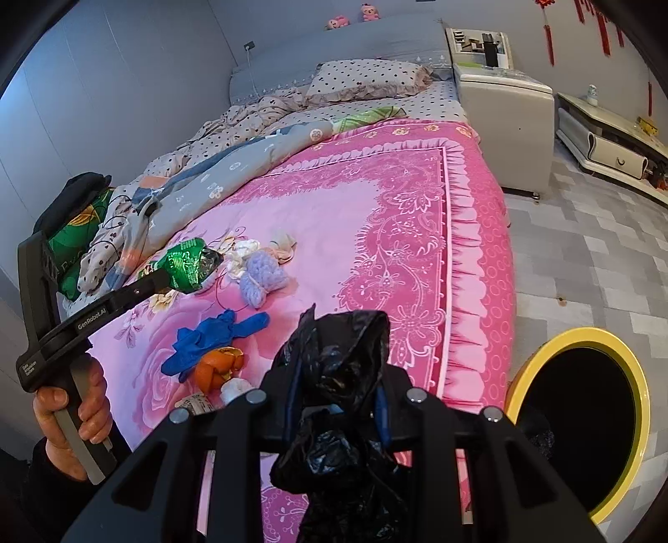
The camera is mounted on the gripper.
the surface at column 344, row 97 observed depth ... 50.2 inches
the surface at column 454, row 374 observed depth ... 7.9 inches
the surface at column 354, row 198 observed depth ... 17.2 inches
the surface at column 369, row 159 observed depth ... 20.8 inches
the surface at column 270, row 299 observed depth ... 13.5 inches
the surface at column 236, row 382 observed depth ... 8.6 inches
